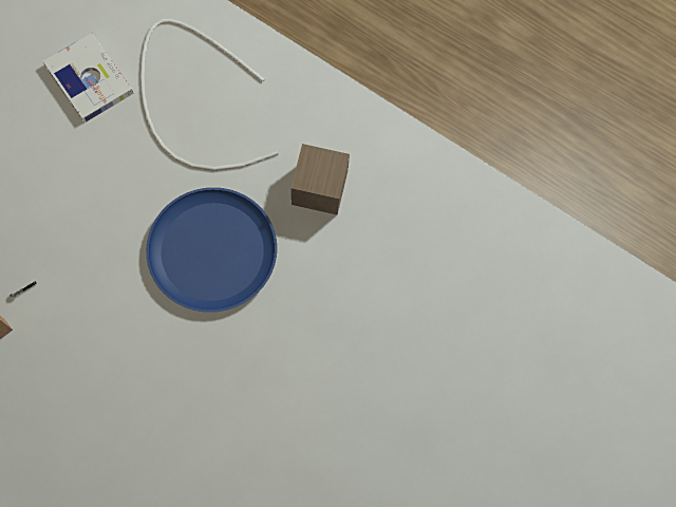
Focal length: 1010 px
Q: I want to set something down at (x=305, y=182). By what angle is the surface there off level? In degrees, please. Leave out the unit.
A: 0
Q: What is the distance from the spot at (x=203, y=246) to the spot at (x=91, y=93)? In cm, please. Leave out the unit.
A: 21
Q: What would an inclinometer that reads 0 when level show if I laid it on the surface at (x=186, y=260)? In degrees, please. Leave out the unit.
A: 0
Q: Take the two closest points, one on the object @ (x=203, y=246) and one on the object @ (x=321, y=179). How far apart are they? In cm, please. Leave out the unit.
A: 3
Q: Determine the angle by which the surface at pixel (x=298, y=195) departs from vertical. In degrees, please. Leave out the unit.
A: 0
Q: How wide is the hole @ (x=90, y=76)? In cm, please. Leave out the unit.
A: 2
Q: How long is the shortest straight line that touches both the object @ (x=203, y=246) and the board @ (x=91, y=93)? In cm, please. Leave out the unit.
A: 13
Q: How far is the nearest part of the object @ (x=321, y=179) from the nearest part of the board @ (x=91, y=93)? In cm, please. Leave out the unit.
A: 20
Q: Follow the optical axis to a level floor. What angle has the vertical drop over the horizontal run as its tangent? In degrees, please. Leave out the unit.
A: 73
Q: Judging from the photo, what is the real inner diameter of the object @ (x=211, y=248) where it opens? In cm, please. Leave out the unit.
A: 13
